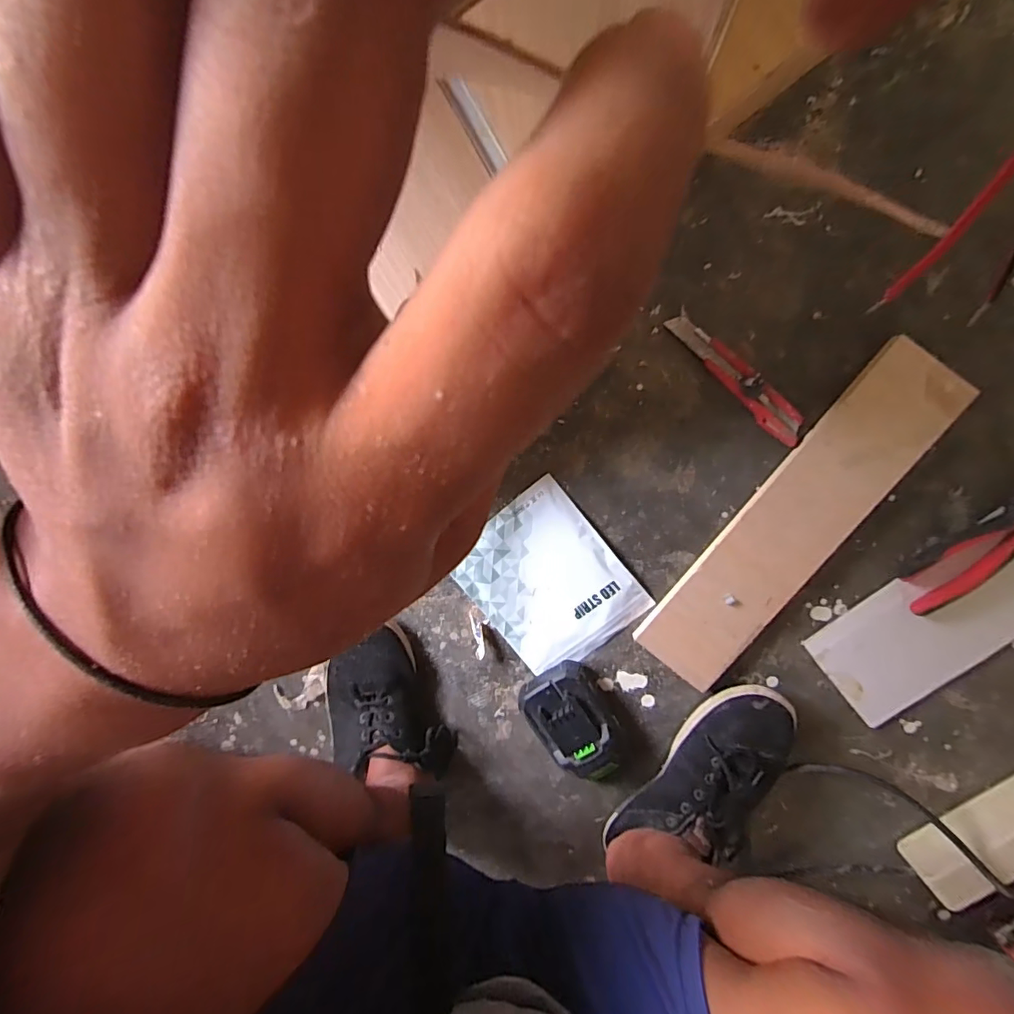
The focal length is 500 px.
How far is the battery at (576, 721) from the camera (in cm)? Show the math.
Opposite edges: (546, 670), (609, 777)
Physical size ≈ 13.5 cm
Size in the image = √((609 - 546)² + (777 - 670)²) = 124 px
Depth = focal length × physical size / size in the image = 500 × 13.5 / 124 = 54.4 cm
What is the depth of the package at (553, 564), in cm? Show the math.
Opposite edges: (494, 516), (601, 647)
Physical size ≈ 18.8 cm
Size in the image = √((601 - 494)² + (647 - 516)²) = 169 px
Depth = focal length × physical size / size in the image = 500 × 18.8 / 169 = 55.6 cm
